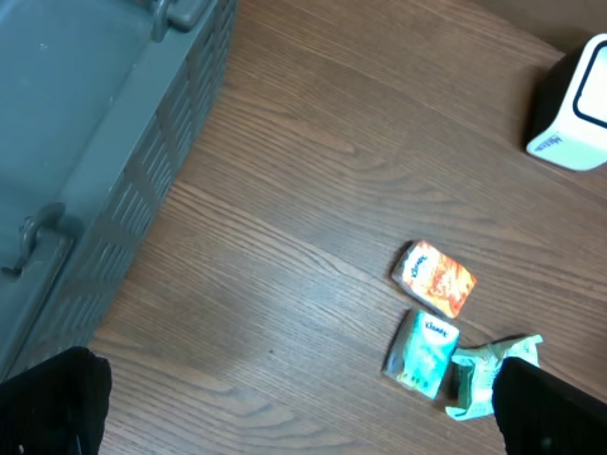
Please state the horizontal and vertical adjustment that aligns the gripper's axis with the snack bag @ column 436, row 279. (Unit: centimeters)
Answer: right by 14.1 cm, then down by 16.0 cm
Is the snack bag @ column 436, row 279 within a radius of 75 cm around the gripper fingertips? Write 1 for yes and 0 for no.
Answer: 1
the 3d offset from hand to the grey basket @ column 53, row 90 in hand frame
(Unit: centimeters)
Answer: left by 23.7 cm, then up by 1.9 cm, then forward by 34.1 cm
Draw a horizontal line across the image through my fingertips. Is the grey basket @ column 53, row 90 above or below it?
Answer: above
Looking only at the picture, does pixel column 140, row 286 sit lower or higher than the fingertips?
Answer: higher
